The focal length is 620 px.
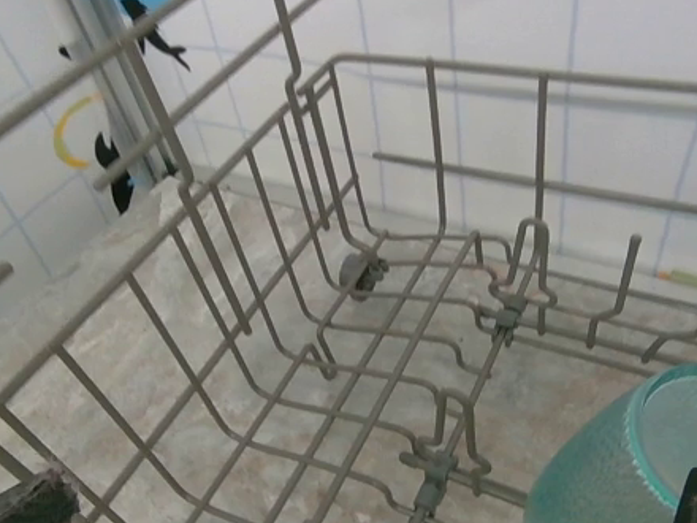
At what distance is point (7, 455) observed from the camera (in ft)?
0.721

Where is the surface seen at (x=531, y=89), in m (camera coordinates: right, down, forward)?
(0.117, -0.110, 0.396)

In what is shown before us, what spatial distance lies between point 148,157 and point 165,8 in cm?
42.8

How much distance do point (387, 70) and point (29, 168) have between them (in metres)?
0.334

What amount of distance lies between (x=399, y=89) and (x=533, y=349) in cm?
20.7

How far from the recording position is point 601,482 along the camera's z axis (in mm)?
191

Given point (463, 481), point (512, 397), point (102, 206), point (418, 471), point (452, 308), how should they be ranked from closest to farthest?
point (463, 481)
point (418, 471)
point (512, 397)
point (452, 308)
point (102, 206)

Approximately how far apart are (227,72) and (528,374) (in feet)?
0.794

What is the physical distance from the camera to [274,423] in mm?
382

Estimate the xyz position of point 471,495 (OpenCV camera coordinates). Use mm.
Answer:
(65, 124, 323)

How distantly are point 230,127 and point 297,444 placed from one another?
32.6 cm

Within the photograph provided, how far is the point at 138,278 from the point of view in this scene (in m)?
0.510

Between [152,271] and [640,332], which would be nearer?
[640,332]

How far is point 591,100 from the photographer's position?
0.380 metres

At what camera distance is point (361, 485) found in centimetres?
34.0

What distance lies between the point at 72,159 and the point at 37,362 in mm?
413

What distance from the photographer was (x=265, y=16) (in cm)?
47.4

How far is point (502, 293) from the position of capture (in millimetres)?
365

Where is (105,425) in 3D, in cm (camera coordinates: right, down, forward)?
(-15.9, 10.7, 40.5)

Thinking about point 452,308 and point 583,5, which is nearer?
point 583,5

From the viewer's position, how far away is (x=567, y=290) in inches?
16.34

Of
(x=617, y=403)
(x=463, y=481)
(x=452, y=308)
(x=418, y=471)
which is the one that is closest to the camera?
(x=617, y=403)

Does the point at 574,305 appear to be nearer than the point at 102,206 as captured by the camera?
Yes
